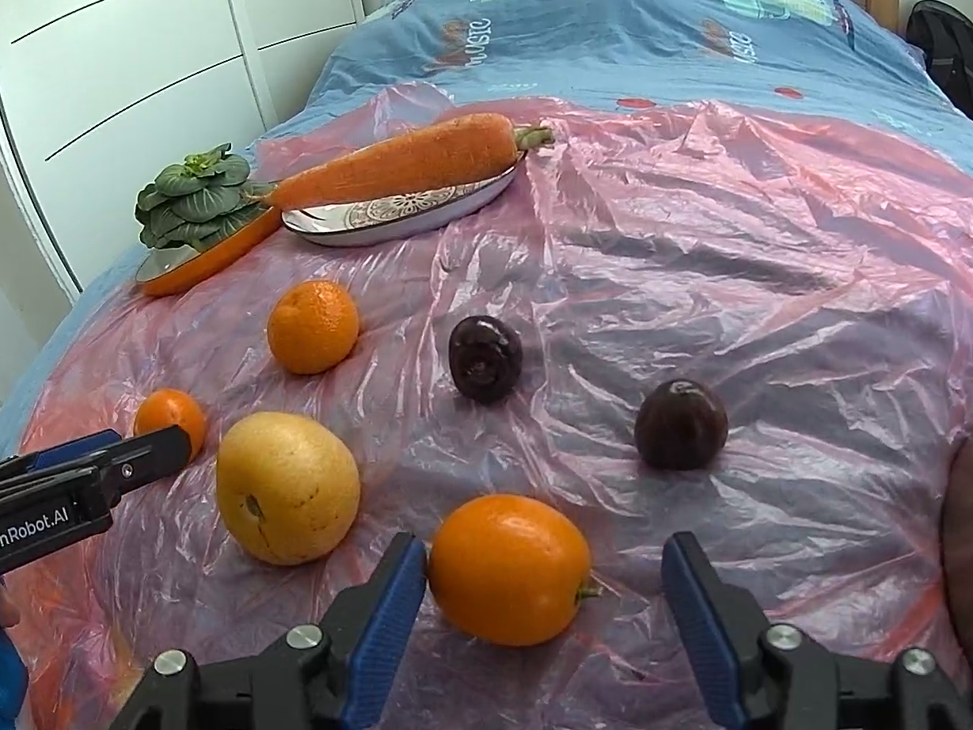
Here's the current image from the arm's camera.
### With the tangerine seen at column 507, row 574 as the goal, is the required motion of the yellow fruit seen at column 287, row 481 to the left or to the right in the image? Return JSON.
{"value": "right"}

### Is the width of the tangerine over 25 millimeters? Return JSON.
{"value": true}

